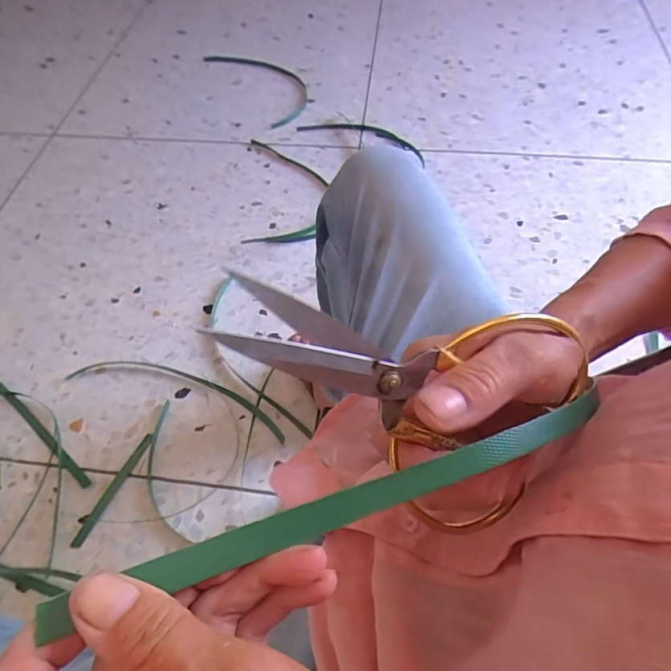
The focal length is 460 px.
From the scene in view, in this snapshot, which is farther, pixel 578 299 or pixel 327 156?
pixel 327 156

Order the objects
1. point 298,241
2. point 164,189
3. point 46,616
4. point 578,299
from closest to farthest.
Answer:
point 46,616
point 578,299
point 298,241
point 164,189

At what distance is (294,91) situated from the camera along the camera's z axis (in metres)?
1.42

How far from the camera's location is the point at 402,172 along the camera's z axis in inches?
18.10

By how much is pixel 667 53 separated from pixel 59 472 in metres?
1.91

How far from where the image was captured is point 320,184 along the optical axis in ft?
3.84

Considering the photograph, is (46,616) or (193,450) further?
(193,450)

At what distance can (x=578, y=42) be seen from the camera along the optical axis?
1.43m

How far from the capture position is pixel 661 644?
12.9cm

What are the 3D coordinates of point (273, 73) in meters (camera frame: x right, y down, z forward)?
(-0.205, -0.863, 1.502)

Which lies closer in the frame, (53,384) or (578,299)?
(578,299)

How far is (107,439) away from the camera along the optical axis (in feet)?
2.69

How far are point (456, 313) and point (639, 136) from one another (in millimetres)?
1146

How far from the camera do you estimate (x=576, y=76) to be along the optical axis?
1352 millimetres

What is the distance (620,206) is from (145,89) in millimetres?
1454

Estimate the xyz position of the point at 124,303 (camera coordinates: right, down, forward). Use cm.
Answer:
(-45.5, -6.8, 98.1)

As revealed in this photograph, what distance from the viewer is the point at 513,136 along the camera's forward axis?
1209 mm

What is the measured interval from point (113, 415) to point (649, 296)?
2.777 ft

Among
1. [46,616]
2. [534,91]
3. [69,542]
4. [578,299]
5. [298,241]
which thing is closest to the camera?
[46,616]

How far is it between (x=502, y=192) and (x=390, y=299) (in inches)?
33.27

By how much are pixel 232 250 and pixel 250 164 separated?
0.31 m

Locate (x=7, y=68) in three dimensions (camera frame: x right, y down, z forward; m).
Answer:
(-1.122, -0.913, 1.560)

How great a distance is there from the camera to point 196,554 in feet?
0.52
